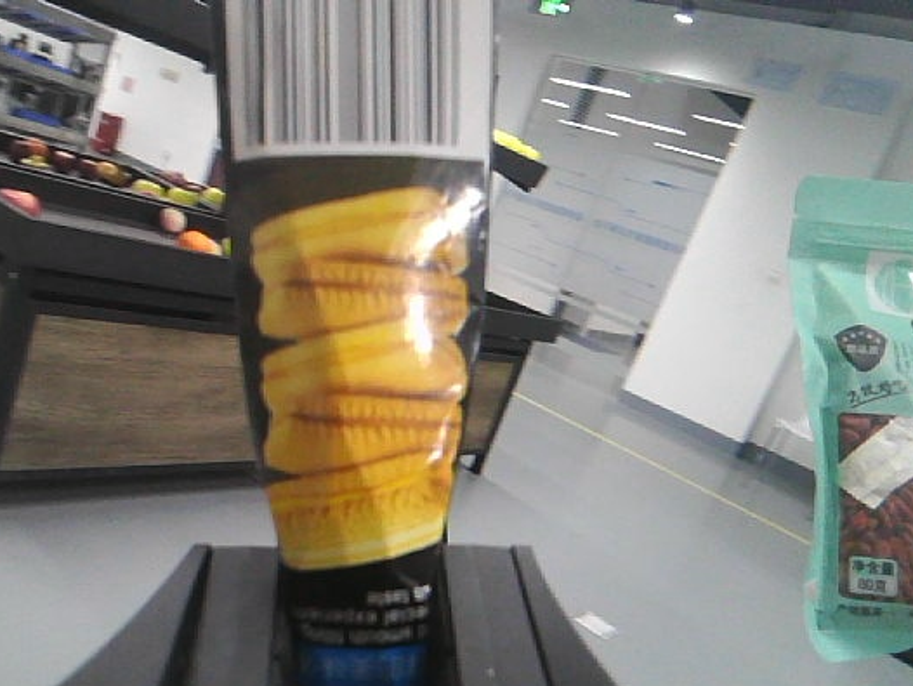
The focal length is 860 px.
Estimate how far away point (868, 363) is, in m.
0.338
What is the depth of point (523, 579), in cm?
10.2
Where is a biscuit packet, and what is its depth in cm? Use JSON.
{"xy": [865, 233], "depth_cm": 34.8}
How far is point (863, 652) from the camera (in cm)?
32.0
